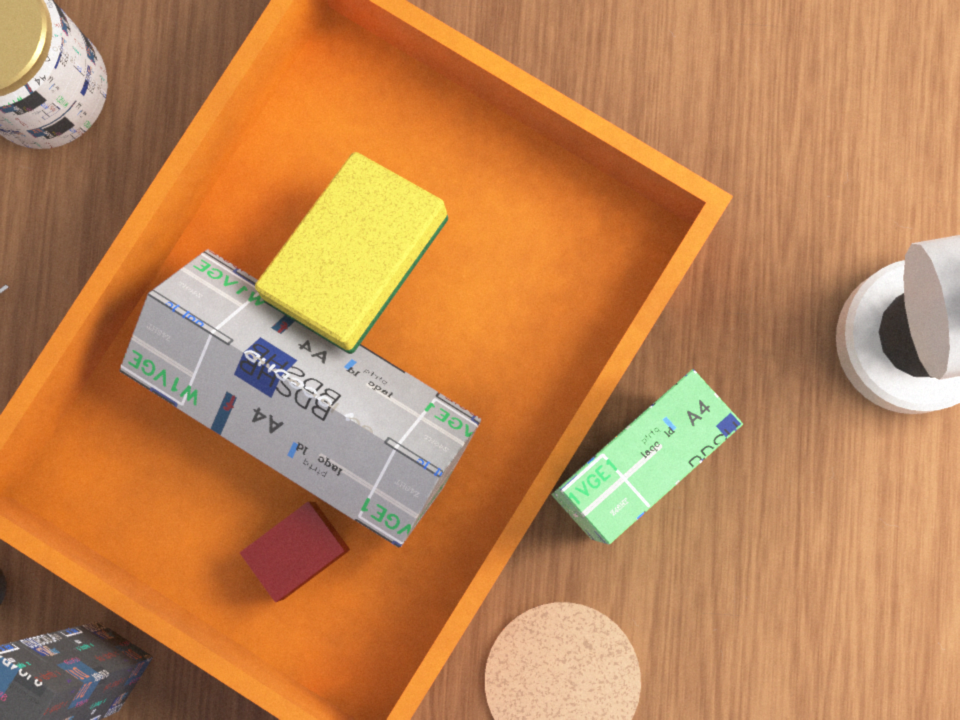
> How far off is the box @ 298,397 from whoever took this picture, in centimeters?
87.3
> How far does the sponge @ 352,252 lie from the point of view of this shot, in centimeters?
89.7
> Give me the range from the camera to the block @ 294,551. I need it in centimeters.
91.9
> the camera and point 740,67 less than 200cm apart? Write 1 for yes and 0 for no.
1
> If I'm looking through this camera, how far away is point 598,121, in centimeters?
90.3
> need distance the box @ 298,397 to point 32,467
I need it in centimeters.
20.7
